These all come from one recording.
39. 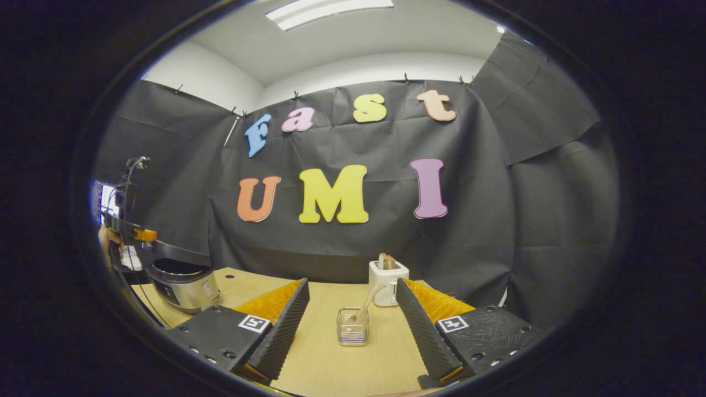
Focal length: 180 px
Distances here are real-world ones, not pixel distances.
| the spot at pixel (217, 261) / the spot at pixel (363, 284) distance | 40.7 in |
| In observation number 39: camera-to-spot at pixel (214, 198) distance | 42.9 in |
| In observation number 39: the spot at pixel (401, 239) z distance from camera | 31.2 in |
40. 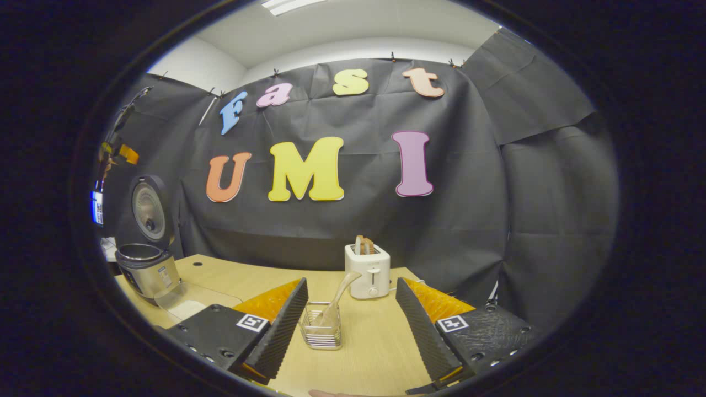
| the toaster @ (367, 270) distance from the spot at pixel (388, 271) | 2.5 in |
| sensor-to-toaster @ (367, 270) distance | 18.8 in |
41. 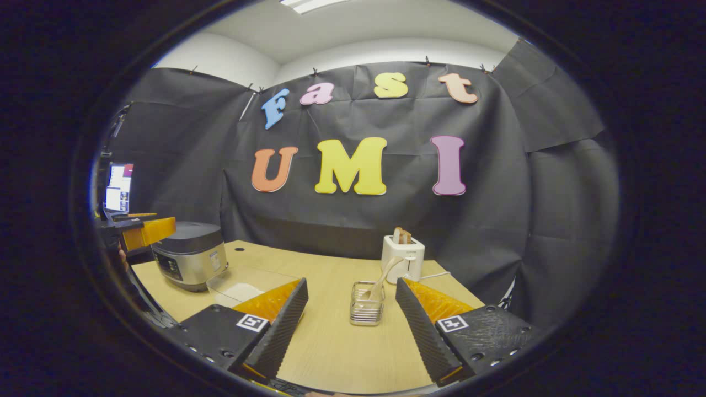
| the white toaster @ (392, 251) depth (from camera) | 22.6 in |
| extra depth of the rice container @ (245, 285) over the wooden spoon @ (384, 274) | 2.4 in |
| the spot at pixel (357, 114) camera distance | 33.5 in |
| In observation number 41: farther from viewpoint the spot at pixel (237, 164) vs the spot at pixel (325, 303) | The spot at pixel (237, 164) |
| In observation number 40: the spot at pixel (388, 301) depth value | 18.4 in |
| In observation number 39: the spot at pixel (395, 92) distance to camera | 33.5 in |
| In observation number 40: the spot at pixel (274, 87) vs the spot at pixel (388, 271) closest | The spot at pixel (388, 271) |
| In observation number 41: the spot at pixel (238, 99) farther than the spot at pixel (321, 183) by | 6.6 in |
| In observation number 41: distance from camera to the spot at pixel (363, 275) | 26.2 in |
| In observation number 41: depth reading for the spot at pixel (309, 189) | 36.1 in |
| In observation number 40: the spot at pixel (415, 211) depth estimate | 28.2 in |
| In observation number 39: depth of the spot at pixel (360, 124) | 35.3 in |
